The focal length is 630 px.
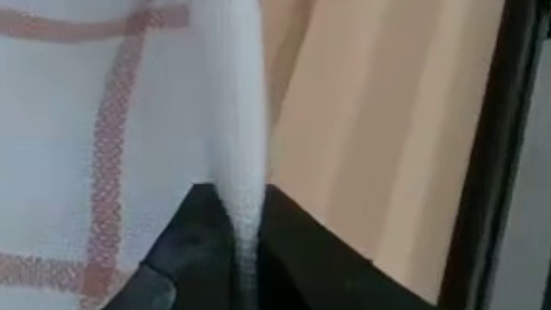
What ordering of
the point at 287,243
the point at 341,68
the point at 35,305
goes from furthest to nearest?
the point at 341,68
the point at 35,305
the point at 287,243

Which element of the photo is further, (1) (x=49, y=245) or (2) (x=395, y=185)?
(2) (x=395, y=185)

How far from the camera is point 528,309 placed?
1.62 m

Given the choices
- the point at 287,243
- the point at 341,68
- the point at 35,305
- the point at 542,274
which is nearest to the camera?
the point at 287,243

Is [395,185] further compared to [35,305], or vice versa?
[395,185]

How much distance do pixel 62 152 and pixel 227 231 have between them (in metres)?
0.18

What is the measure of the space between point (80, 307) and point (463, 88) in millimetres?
290

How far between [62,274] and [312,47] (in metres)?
0.19

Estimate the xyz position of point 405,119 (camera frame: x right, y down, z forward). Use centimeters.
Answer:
(7.7, -2.2, 39.9)

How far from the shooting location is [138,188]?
25.4cm

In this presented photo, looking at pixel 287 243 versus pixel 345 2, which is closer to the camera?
pixel 287 243

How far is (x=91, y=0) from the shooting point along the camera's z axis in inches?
10.03

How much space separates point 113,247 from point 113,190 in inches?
0.89

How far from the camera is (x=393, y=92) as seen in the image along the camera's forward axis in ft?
1.30

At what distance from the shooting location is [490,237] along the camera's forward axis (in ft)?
1.35

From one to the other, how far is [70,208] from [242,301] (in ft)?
0.58

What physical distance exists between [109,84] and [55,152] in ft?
0.12

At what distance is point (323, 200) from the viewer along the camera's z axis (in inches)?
14.18

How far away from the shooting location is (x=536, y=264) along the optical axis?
1648mm

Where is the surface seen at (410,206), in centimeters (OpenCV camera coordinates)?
(7.9, 3.0, 39.6)

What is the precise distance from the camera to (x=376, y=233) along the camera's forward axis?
1.245ft

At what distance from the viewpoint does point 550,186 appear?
1.70m

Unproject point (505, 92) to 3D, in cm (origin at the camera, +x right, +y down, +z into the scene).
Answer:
(14.8, -4.2, 43.8)
